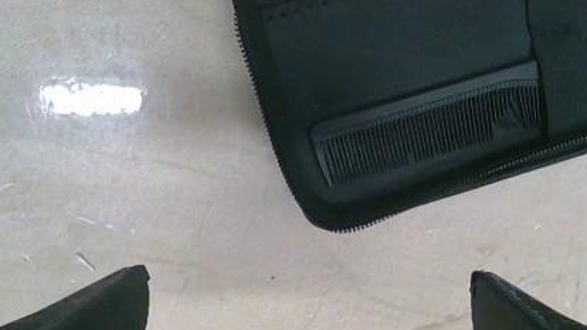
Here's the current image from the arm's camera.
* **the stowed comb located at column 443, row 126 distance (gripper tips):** 0.09 m
